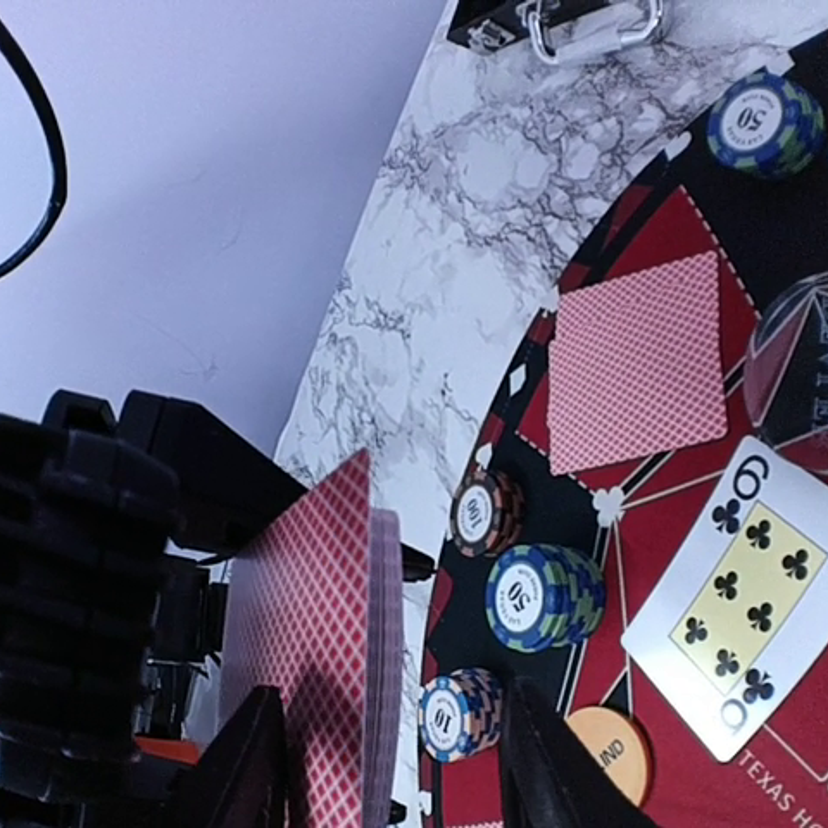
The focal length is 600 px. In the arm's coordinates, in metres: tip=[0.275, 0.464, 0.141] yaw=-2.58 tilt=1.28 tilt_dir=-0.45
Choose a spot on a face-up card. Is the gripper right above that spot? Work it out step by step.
Face-up card: pixel (778, 556)
Where the gripper would land: (746, 670)
Error right in the picture ≈ 0.018 m
Error up in the picture ≈ 0.032 m
Picture right, in the arm's axes = (cos(yaw), sin(yaw)) = (cos(-2.58), sin(-2.58)) = (-0.846, -0.533)
Picture up, in the arm's axes = (-sin(yaw), cos(yaw)) = (0.533, -0.846)
Move = error right × picture right + error up × picture up = 0.018 × (-0.846, -0.533) + 0.032 × (0.533, -0.846) = (0.002, -0.037) m
Target = tip + move = (0.275, 0.464) + (0.002, -0.037) = (0.277, 0.427) m
Length of the move = √(0.002² + (-0.037)²) = 0.037 m
Lined up (within 0.02 m)? 0.037 ≥ 0.02, so no
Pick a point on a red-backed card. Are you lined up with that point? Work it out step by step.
Red-backed card: pixel (637, 335)
Where the gripper would land: (746, 670)
Error right in the picture ≈ -0.015 m
Error up in the picture ≈ 0.131 m
Picture right, in the arm's axes = (cos(yaw), sin(yaw)) = (cos(-2.58), sin(-2.58)) = (-0.846, -0.533)
Picture up, in the arm's axes = (-sin(yaw), cos(yaw)) = (0.533, -0.846)
Move = error right × picture right + error up × picture up = -0.015 × (-0.846, -0.533) + 0.131 × (0.533, -0.846) = (0.083, -0.103) m
Target = tip + move = (0.275, 0.464) + (0.083, -0.103) = (0.358, 0.361) m
Length of the move = √(0.083² + (-0.103)²) = 0.132 m
Lined up (within 0.02 m)? 0.132 ≥ 0.02, so no
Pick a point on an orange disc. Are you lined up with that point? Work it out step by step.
Orange disc: pixel (611, 733)
Where the gripper would land: (746, 670)
Error right in the picture ≈ -0.056 m
Error up in the picture ≈ -0.016 m
Picture right, in the arm's axes = (cos(yaw), sin(yaw)) = (cos(-2.58), sin(-2.58)) = (-0.846, -0.533)
Picture up, in the arm's axes = (-sin(yaw), cos(yaw)) = (0.533, -0.846)
Move = error right × picture right + error up × picture up = -0.056 × (-0.846, -0.533) + (-0.016) × (0.533, -0.846) = (0.039, 0.043) m
Target = tip + move = (0.275, 0.464) + (0.039, 0.043) = (0.314, 0.507) m
Length of the move = √(0.039² + 0.043²) = 0.058 m
Lined up (within 0.02 m)? 0.058 ≥ 0.02, so no
